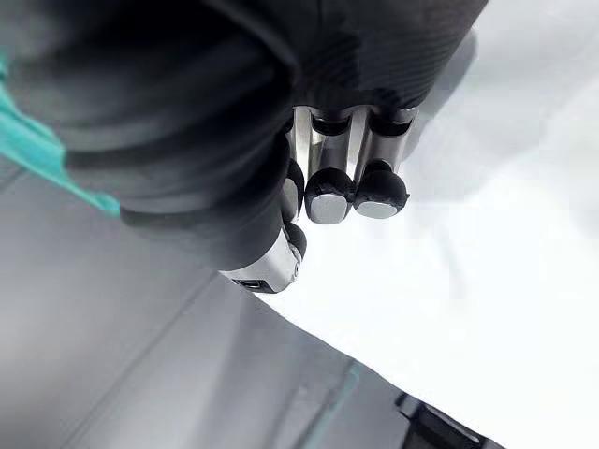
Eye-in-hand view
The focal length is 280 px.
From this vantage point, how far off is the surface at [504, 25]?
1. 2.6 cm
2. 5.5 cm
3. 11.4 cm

3.

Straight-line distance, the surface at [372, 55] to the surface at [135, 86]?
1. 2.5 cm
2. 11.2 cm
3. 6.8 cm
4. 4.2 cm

3.

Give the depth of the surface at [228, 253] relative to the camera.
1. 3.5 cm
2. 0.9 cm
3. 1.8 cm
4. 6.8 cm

4.

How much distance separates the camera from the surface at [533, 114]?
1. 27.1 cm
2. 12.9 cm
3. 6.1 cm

2.

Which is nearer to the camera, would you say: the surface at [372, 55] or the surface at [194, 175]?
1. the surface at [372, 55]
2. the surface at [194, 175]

2.

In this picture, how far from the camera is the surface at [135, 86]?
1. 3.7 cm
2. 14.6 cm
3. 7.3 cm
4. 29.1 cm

1.

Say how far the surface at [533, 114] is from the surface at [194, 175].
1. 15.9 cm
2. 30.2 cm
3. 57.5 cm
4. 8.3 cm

1.

